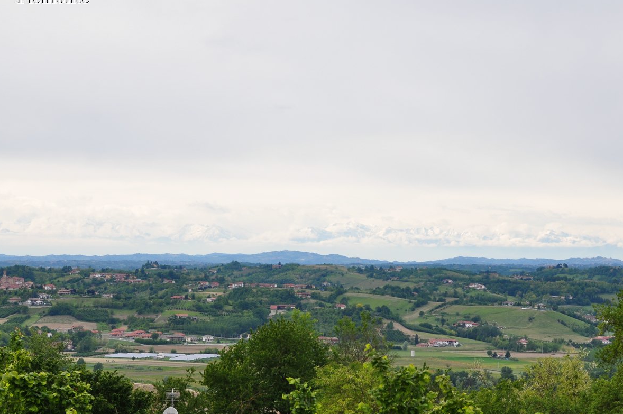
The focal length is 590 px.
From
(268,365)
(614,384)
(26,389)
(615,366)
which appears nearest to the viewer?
(26,389)

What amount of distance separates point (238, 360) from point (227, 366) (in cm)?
158

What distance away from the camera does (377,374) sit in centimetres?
935

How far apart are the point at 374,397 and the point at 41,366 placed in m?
29.9

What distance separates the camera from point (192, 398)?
42.4 metres

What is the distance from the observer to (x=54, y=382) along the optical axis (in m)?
11.6

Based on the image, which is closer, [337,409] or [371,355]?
[371,355]

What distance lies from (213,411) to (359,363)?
34.5 ft

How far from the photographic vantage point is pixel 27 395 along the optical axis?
35.3 ft

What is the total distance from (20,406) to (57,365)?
27.0 m

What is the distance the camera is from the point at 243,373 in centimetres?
4106

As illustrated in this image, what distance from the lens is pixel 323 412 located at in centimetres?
3033

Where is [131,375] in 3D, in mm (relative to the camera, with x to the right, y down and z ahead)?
(-24305, 22855, 79208)

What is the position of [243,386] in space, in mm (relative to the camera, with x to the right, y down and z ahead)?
(-4739, 12461, 40361)

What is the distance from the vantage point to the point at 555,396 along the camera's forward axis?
115 feet

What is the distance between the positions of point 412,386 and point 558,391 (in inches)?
1437

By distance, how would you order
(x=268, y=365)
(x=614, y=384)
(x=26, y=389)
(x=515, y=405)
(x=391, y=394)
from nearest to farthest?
(x=391, y=394), (x=26, y=389), (x=614, y=384), (x=515, y=405), (x=268, y=365)

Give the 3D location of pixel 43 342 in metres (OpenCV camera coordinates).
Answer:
(-19.33, 9.82, 42.69)

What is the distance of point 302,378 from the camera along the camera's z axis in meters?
43.3

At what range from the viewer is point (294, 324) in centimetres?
4668

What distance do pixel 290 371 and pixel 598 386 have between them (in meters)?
24.7

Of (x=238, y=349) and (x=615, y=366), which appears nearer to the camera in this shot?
(x=615, y=366)

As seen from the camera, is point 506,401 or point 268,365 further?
point 268,365
